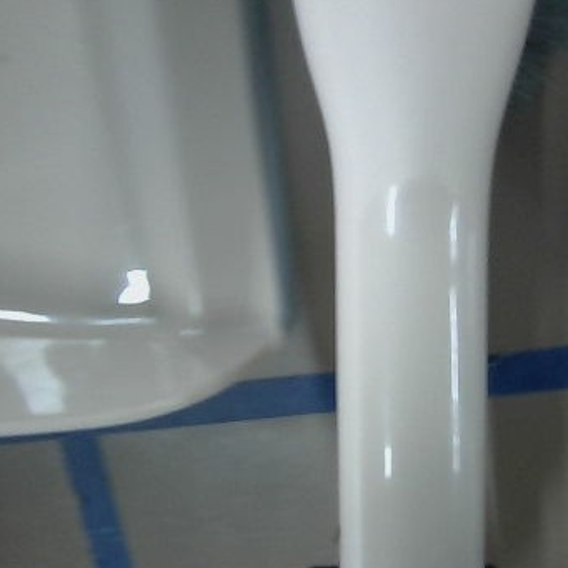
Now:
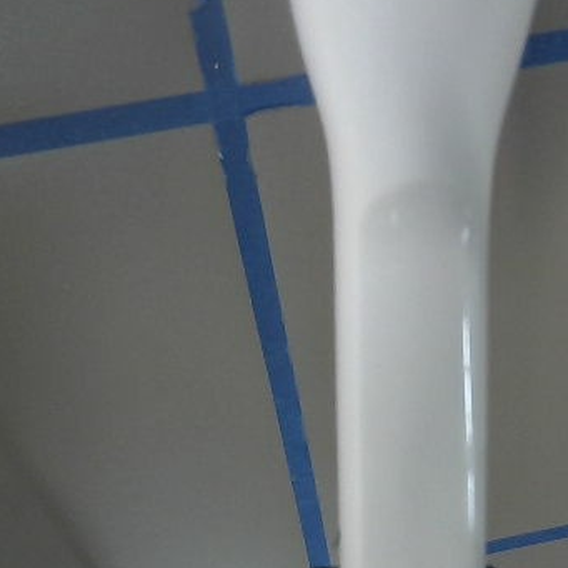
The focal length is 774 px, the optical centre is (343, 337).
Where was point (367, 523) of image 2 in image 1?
moved
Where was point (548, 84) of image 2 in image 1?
out of view
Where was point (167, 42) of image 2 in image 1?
out of view
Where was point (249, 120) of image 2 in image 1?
out of view
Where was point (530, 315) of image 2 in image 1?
out of view
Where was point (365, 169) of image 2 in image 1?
moved
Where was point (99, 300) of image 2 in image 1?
out of view
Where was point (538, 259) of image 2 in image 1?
out of view
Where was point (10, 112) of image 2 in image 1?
out of view
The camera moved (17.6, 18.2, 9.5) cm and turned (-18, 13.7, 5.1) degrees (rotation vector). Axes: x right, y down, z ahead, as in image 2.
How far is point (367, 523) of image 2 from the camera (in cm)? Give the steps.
Match in image 1: it moved, so can't triangulate
Estimated depth ≈ 11.8 cm
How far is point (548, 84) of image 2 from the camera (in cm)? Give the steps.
Match in image 1: out of view, so can't triangulate
Estimated depth ≈ 24.5 cm
